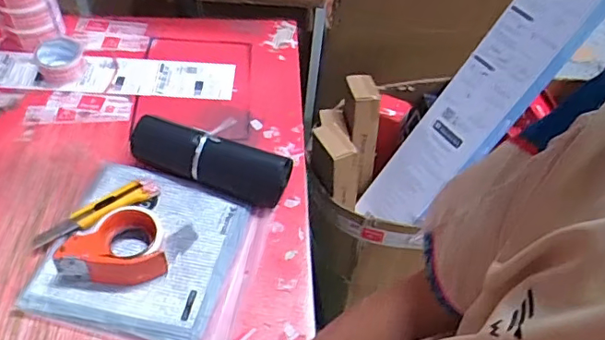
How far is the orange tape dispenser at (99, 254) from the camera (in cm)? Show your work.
Endpoints: (52, 255), (166, 255)
Actual size ≈ 16.4 cm
Size in pixels = 166 - 52 = 114 px
Focal length ≈ 530 px
Depth = focal length * actual size / size in pixels = 530 * 16.4 / 114 = 76.2 cm
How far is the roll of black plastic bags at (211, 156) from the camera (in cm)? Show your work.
Endpoints: (130, 138), (285, 186)
Actual size ≈ 27.0 cm
Size in pixels = sqrt((285 - 130)^2 + (186 - 138)^2) = 162 px
Depth = focal length * actual size / size in pixels = 530 * 27.0 / 162 = 88.3 cm
